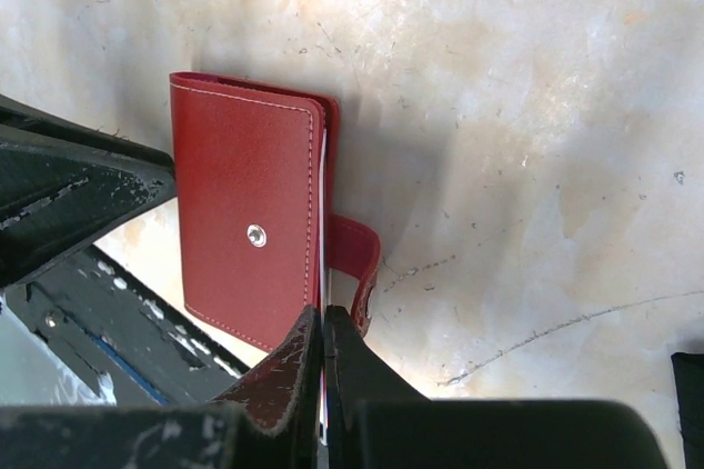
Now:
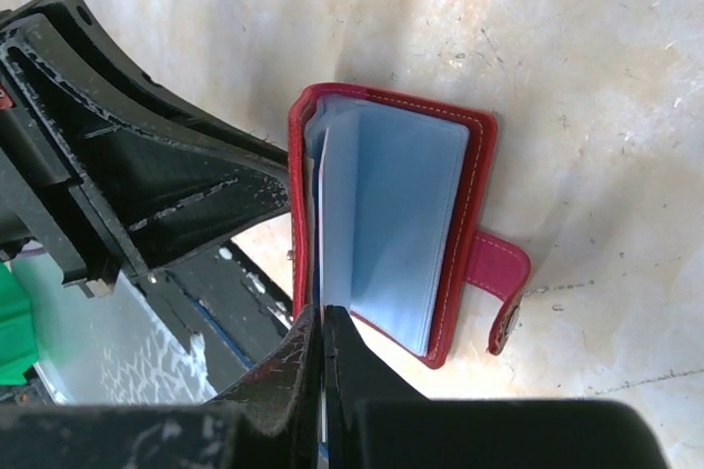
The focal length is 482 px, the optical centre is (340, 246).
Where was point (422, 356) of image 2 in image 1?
hidden
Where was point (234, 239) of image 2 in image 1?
[124, 264]
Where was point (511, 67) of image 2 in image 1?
[348, 56]
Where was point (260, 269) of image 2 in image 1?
[155, 294]
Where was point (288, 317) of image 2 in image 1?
[188, 339]
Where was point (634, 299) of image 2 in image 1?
[491, 267]
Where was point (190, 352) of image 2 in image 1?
[100, 395]
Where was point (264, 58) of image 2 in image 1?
[127, 75]
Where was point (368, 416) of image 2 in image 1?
on the gripper
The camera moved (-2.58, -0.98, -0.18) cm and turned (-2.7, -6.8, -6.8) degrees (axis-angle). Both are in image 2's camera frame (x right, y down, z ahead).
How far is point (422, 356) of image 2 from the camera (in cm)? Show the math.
Match in image 1: hidden, so can't triangulate
Depth by eye ≈ 20.4 cm
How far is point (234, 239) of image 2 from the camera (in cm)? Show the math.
Match in image 1: (124, 264)
Lens distortion: small
With the camera's turn undone = (124, 264) rotated by (2.7, 6.8, 6.8) degrees = (190, 220)
Disparity in x = 190 − 234 = -44 px
Pixels from centre = 190 − 340 = -150 px
Depth = (focal length × move right − pixels from centre × move ahead) / disparity = (482 × (-2.58) − (-150) × (-0.18)) / (-44) = (-1243.56 − 27) / (-44) = -1270.56 / (-44) = 28.9 cm
